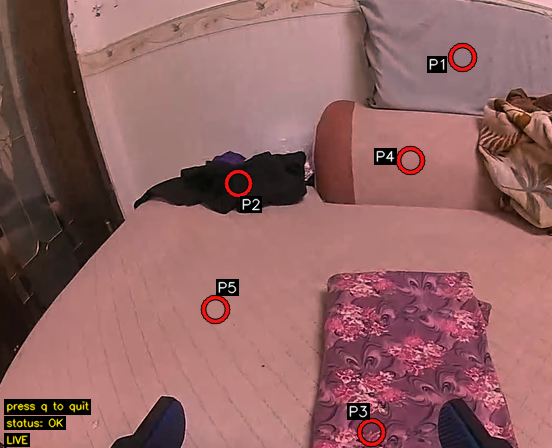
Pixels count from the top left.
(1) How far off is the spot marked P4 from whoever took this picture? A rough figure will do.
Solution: 33 inches
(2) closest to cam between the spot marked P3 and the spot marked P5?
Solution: the spot marked P3
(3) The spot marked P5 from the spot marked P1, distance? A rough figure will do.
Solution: 36 inches
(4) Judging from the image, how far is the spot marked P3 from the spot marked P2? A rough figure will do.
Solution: 26 inches
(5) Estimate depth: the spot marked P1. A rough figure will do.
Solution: 32 inches
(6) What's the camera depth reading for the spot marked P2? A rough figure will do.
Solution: 34 inches
